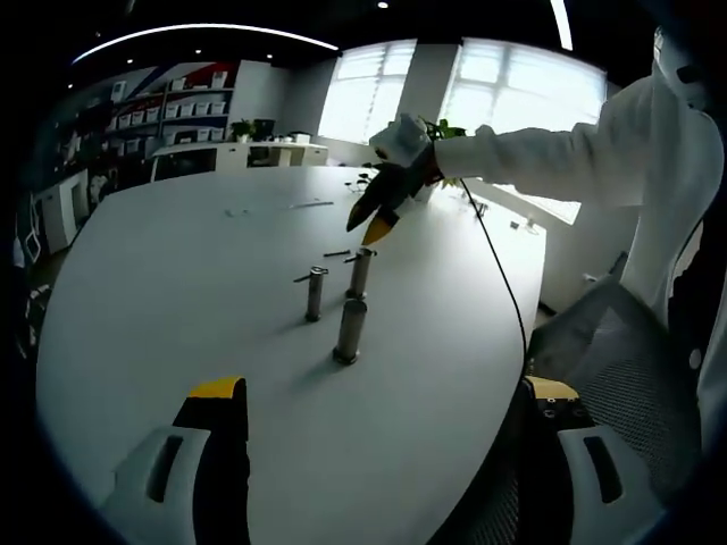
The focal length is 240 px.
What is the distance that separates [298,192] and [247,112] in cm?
501.3

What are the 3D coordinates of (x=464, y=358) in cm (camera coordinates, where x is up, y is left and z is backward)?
(-9.4, -10.0, -26.2)

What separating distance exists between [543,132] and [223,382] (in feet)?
1.376

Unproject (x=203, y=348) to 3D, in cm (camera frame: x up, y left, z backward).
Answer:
(-6.8, 17.1, -18.3)

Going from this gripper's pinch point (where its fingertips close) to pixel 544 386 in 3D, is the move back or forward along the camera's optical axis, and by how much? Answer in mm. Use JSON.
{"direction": "back", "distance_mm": 31}

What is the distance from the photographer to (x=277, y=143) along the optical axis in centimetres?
277.8

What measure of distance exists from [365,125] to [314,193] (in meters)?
3.140

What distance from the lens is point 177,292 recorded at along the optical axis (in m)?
0.226

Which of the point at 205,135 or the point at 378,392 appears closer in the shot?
the point at 378,392

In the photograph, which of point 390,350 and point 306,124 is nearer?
point 390,350

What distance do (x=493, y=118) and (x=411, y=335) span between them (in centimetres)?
271.8

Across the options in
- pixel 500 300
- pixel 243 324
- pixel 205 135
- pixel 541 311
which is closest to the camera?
pixel 243 324

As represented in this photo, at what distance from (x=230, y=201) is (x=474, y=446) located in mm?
679

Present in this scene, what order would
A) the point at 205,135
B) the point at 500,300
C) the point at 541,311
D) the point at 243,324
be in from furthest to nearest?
the point at 205,135
the point at 541,311
the point at 500,300
the point at 243,324

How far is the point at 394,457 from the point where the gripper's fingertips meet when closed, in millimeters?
89

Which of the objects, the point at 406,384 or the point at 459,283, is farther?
the point at 459,283

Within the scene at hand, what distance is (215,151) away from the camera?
6.597ft

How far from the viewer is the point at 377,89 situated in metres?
2.750

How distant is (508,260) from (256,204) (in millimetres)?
686

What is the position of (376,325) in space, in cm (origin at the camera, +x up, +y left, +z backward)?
(-5.5, 0.3, -27.8)

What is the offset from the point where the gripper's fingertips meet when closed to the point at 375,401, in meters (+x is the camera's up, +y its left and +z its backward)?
(-0.050, 0.007, -0.078)

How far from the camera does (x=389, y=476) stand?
0.135m

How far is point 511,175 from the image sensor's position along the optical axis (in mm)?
282

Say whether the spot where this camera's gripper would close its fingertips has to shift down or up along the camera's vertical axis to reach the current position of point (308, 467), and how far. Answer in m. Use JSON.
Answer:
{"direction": "down", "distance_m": 0.077}

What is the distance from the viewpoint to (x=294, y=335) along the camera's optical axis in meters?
0.234

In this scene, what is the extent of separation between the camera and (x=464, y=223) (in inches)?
32.65

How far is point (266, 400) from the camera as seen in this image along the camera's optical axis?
0.165 metres
